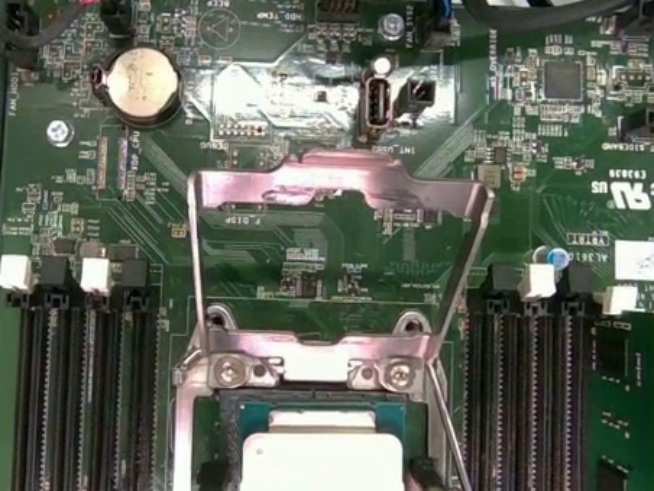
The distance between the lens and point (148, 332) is 6 in.
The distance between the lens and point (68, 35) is 6 in.
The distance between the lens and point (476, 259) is 7 in.
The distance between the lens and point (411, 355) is 6 in.
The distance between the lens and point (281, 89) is 7 in.
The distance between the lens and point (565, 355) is 6 in.
